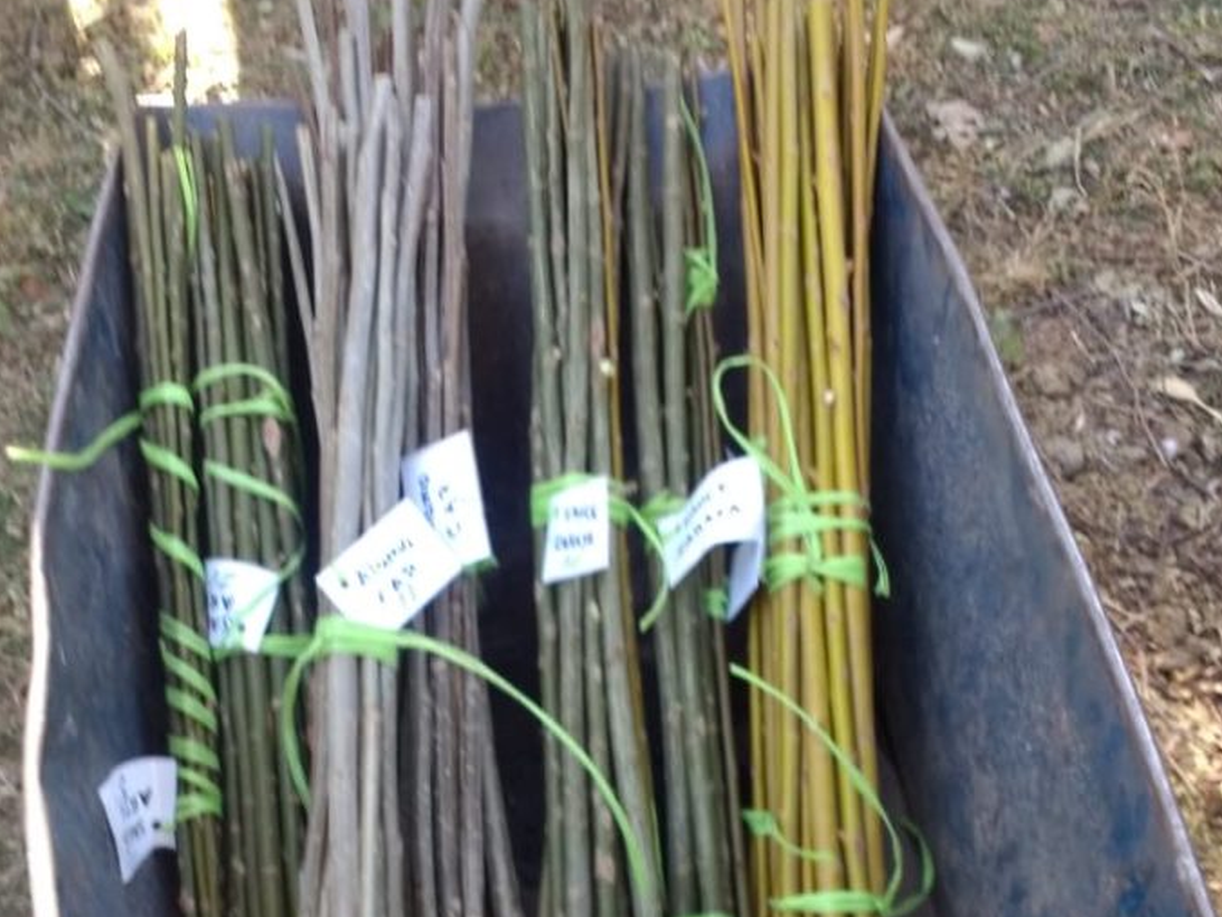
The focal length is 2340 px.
Estimate how far from the lens the point at x=252, y=756 is.
a) 1.49 meters
b) 3.00 meters
a
Find the depth of the point at x=1206, y=653.
a) 1.09 meters
b) 1.91 meters
b
How far does the bundle of cuttings at pixel x=376, y=675 lie from the point of view of this shot?
a) 2.95 meters
b) 1.42 meters
b
